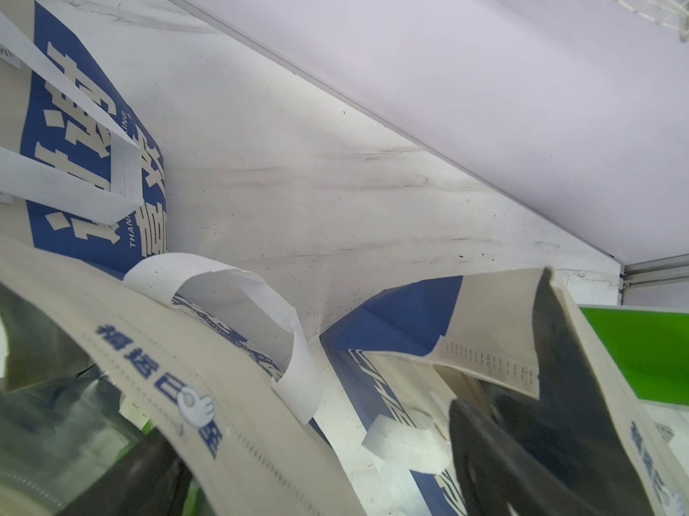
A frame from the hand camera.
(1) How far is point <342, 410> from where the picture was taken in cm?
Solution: Somewhere near 37.5 cm.
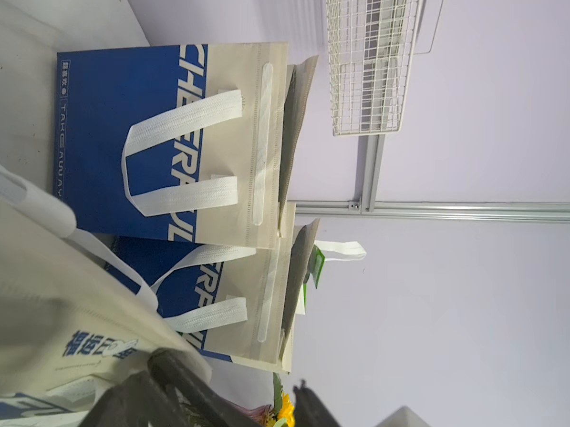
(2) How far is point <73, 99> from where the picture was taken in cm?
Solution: Somewhere near 32.9 cm.
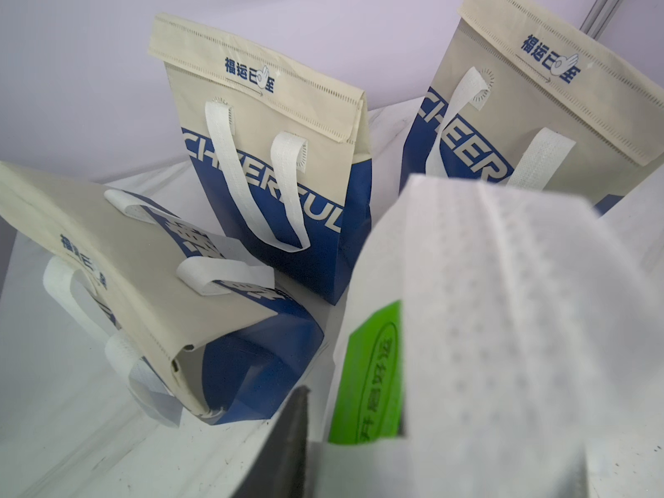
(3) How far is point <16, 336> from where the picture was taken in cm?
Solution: Somewhere near 41.9 cm.
